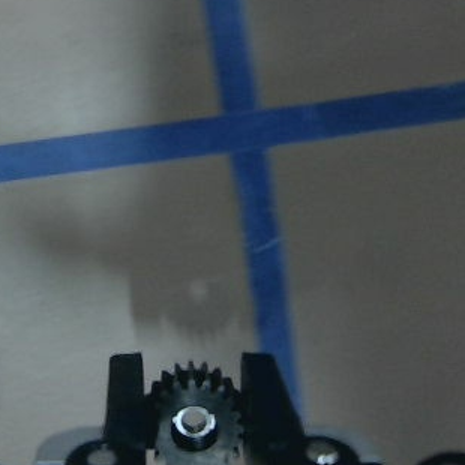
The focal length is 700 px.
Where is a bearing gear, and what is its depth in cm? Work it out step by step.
Location: (195, 401)
Edges: (160, 423), (239, 416)
Size in pixels = √((239 − 160)² + (423 − 416)²) = 79 px
True size ≈ 1.6 cm
Distance from the camera = focal length × true size ÷ size in pixels = 700 × 1.6 ÷ 79 = 14.2 cm
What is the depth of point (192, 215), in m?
0.189
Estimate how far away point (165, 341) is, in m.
0.194
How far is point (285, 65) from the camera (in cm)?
18.4
